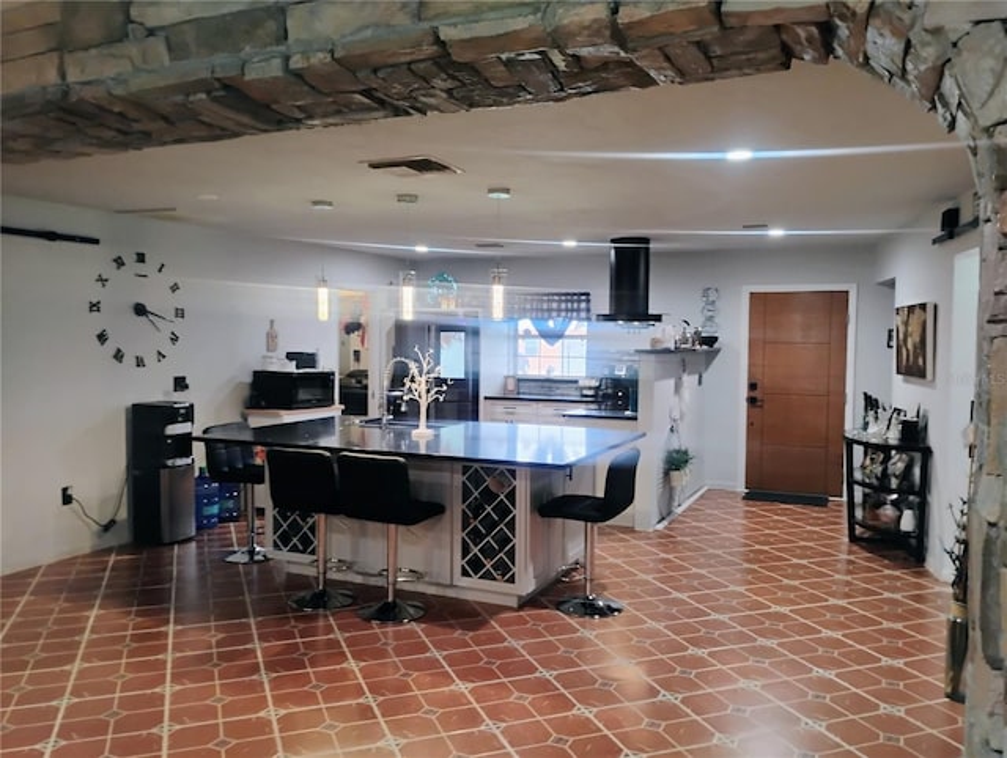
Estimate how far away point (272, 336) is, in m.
6.875
